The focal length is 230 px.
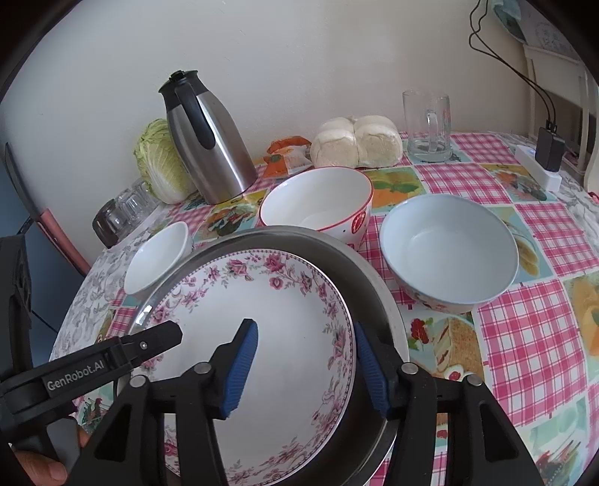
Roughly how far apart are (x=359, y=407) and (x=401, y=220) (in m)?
0.147

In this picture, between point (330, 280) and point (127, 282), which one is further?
point (127, 282)

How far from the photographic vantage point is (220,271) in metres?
0.195

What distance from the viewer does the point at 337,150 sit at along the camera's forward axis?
1.025 feet

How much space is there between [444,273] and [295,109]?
483 mm

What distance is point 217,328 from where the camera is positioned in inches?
7.09

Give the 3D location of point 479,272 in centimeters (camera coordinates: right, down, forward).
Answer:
(14.1, 0.7, 14.5)

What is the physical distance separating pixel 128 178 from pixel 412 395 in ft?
3.009

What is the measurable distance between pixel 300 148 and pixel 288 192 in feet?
0.649

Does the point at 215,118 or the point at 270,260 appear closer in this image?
the point at 270,260

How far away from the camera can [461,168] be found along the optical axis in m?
0.277

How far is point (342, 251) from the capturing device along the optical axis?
153 mm

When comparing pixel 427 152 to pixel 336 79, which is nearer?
pixel 427 152

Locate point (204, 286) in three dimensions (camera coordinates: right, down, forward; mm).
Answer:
(-90, 21, 196)

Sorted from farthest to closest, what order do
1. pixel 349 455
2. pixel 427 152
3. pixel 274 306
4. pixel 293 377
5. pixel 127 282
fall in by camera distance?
1. pixel 427 152
2. pixel 127 282
3. pixel 274 306
4. pixel 293 377
5. pixel 349 455

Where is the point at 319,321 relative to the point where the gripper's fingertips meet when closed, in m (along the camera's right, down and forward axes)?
(0.009, 0.002, 0.020)

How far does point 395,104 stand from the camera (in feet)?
1.323

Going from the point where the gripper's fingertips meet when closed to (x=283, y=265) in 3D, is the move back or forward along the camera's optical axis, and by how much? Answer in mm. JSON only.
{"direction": "forward", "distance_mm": 44}

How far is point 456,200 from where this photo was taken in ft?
0.548

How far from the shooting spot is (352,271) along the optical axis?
144mm

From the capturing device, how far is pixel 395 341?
10.2cm

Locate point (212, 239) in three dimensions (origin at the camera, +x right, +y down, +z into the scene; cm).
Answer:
(-14.0, -3.7, 33.2)

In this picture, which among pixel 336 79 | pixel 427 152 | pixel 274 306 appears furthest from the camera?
pixel 336 79

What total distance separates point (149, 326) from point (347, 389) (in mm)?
172

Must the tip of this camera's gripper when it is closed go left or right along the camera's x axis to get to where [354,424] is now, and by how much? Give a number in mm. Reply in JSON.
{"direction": "right", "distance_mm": 23}

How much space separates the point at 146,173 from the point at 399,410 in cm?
56.3

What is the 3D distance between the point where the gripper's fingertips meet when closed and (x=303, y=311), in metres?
0.032
